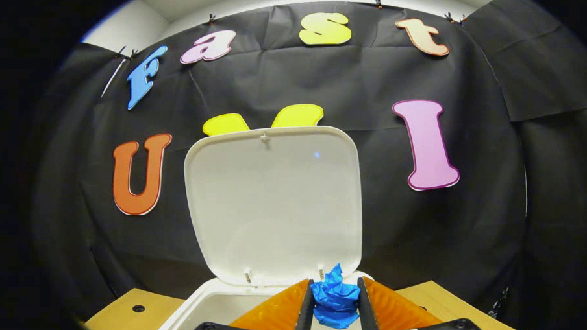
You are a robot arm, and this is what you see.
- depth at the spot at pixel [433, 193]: 18 inches
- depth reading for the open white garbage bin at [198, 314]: 5 inches
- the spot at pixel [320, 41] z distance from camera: 23 inches
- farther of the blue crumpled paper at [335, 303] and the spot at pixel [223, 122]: the spot at pixel [223, 122]
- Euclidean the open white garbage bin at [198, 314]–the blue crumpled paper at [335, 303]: 6 inches
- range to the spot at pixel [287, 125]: 21 inches
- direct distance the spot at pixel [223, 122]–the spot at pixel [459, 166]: 27 inches
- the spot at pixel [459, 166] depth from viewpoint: 18 inches
